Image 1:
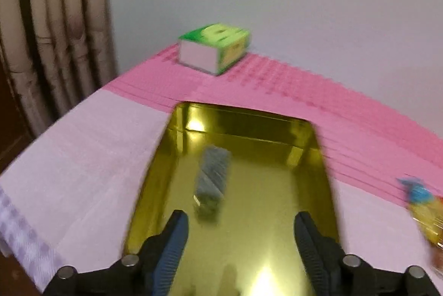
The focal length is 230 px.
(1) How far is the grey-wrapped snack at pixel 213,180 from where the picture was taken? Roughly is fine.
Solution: approx. 0.22 m
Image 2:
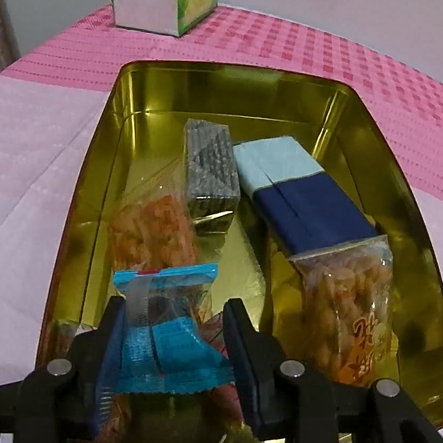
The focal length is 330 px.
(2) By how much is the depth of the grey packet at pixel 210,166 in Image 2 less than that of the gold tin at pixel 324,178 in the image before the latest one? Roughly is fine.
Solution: 0.06 m
